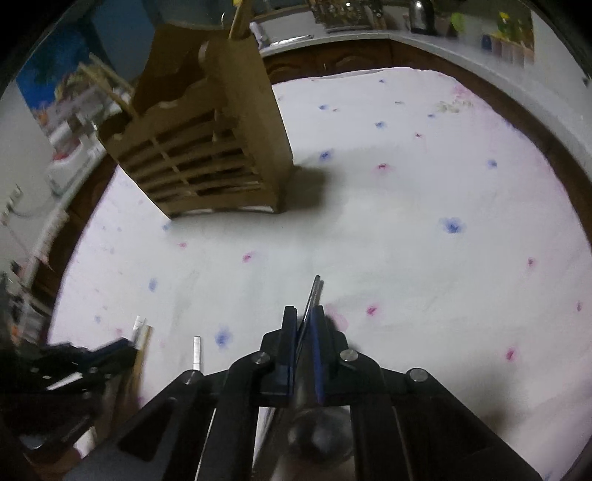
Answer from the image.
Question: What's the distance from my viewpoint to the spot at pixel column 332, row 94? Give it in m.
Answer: 0.289 meters

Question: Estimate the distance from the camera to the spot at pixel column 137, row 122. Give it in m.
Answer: 0.114 meters

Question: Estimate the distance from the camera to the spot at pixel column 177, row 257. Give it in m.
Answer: 0.188 meters

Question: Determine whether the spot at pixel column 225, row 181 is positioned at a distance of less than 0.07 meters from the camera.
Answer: no

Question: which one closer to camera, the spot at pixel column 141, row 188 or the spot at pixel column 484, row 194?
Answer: the spot at pixel column 484, row 194

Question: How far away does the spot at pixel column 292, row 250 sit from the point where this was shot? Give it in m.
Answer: 0.159 meters

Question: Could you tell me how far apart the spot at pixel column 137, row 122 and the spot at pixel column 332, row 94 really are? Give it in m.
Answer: 0.287 meters

